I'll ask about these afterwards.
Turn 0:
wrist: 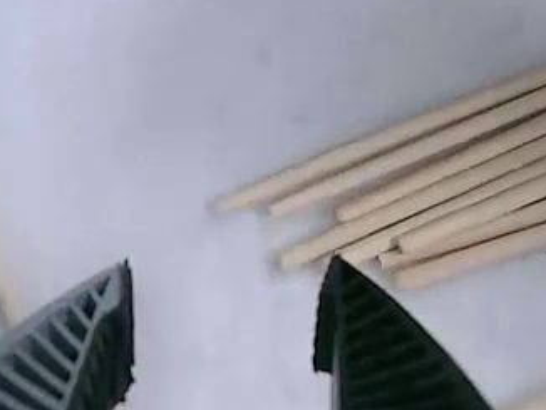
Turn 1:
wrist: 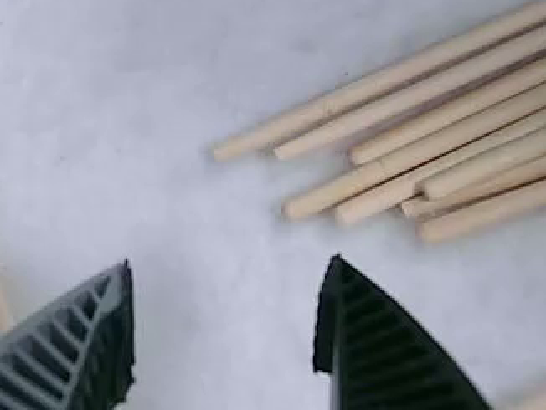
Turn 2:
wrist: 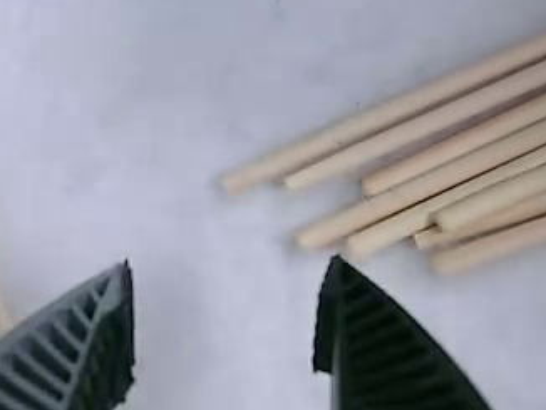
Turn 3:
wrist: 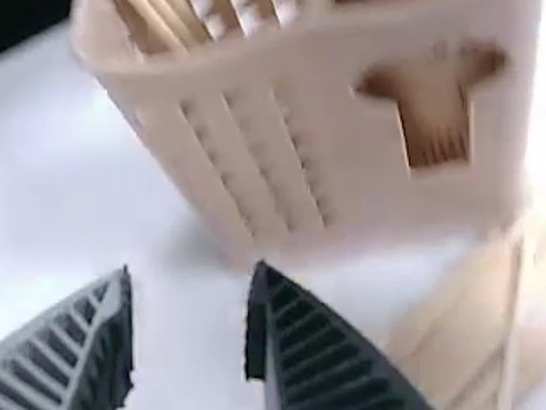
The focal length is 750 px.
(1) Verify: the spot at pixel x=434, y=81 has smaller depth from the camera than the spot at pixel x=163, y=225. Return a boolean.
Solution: True
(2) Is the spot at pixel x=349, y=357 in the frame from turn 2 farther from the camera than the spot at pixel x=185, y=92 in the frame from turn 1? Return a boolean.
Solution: False
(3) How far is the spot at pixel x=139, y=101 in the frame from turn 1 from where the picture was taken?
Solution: 20.5 cm.
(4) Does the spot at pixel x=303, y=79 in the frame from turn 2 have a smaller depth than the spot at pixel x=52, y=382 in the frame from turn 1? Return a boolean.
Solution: False
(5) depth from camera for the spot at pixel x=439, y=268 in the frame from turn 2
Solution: 18.0 cm.
